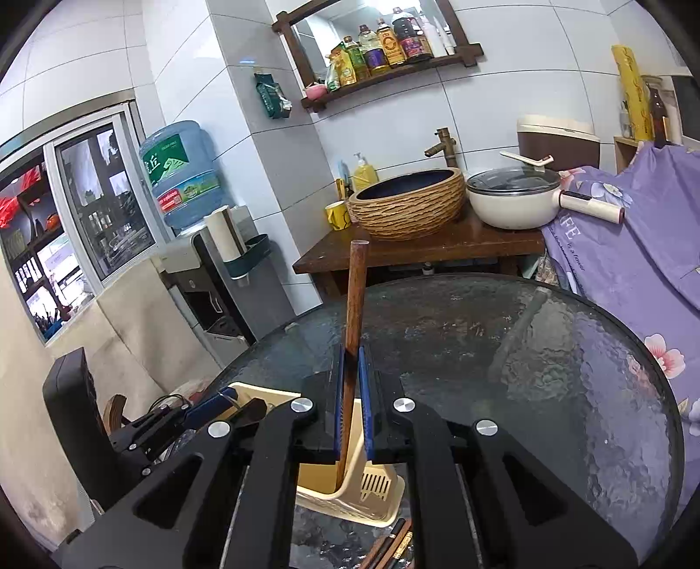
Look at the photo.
Query: Do you think pixel x=486, y=105 or pixel x=202, y=412 is closer to the camera?
Result: Pixel x=202, y=412 sits closer.
Query: how far is pixel x=425, y=125 from pixel x=202, y=412 in real life
Result: Just about 1.093 m.
Query: Can you tell me whether pixel x=343, y=184 or pixel x=425, y=125 is closer to the camera?
Result: Pixel x=425, y=125 sits closer.
Query: which one is more distant pixel x=317, y=340 or pixel x=391, y=148
Result: Pixel x=391, y=148, I'd say.
